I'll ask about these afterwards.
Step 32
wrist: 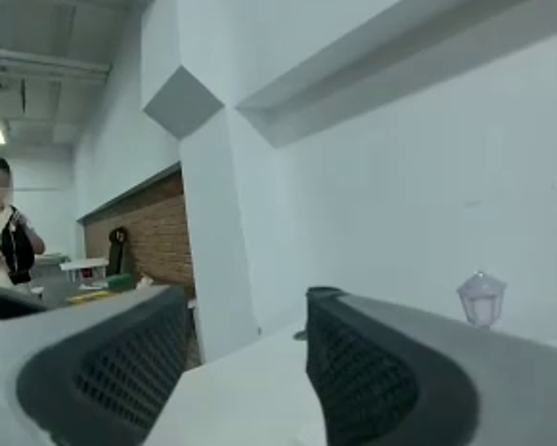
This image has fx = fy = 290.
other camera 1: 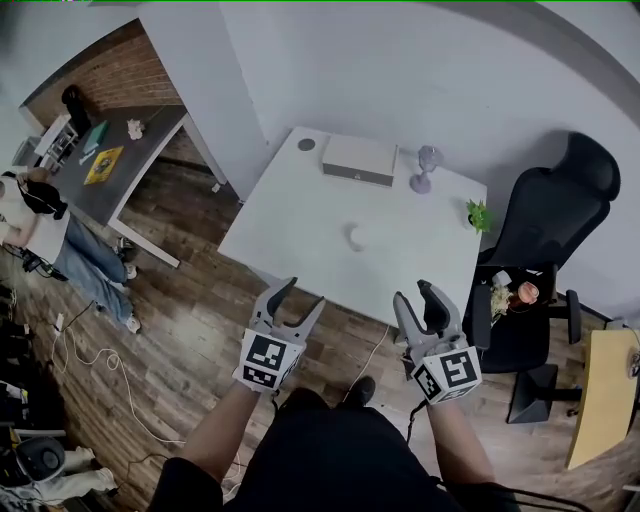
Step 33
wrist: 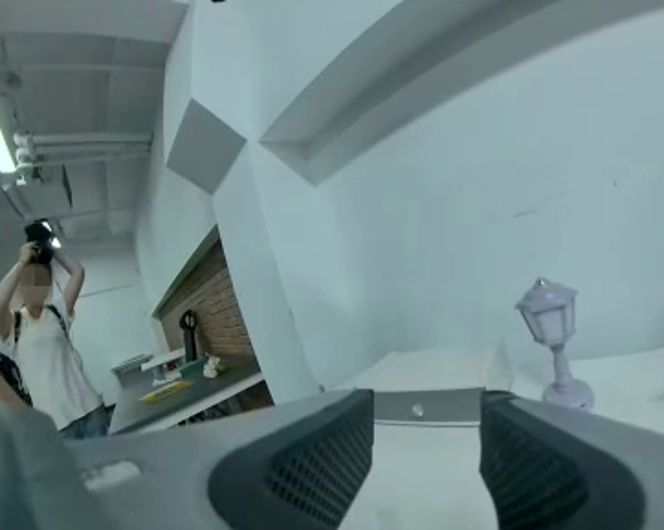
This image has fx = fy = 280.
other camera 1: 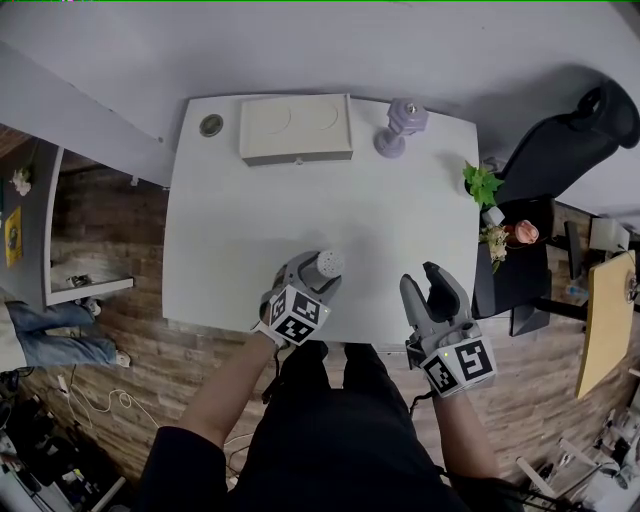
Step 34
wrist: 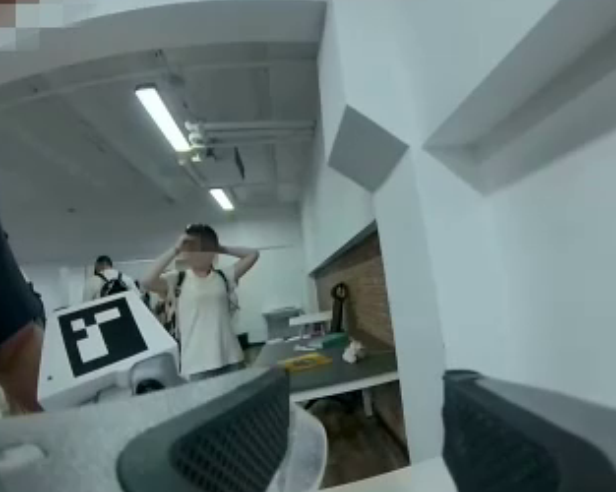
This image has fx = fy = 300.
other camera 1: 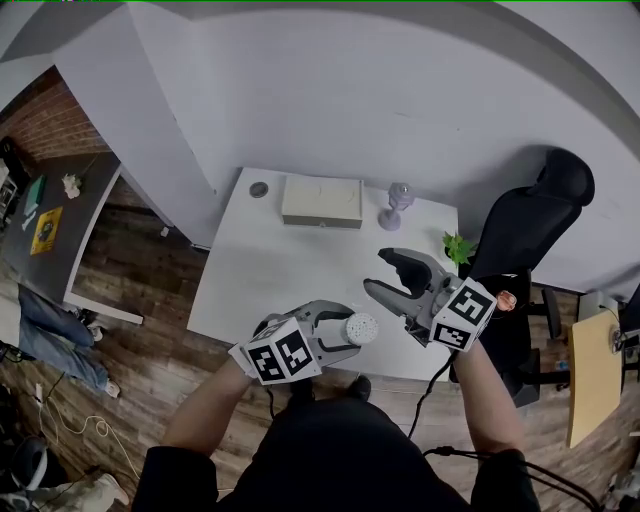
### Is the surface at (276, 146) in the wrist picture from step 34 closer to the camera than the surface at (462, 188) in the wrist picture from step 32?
no

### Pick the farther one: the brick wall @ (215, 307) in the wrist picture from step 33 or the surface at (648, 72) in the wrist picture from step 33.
the brick wall @ (215, 307) in the wrist picture from step 33

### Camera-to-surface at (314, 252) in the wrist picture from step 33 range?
33.3 in

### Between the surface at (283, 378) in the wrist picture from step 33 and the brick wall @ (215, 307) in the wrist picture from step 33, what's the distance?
51.6 in

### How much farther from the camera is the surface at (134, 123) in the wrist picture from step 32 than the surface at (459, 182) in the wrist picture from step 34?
46.1 in

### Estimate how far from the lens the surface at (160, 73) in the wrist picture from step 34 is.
91.8 in

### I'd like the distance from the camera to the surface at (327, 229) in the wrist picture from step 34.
111.6 in

